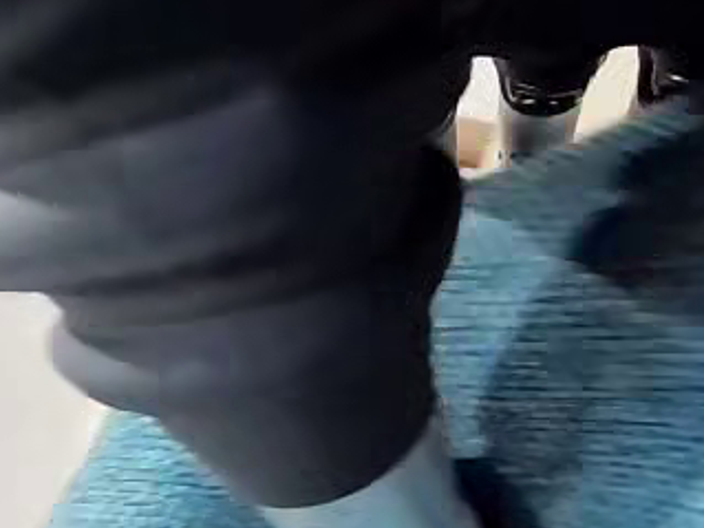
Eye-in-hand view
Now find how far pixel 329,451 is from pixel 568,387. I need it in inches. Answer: about 2 in
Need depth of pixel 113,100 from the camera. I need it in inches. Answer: about 2 in
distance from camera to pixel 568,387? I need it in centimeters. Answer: about 10 cm
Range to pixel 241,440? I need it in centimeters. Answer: about 7 cm
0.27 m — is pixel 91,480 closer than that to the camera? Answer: yes
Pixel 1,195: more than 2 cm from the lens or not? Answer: yes
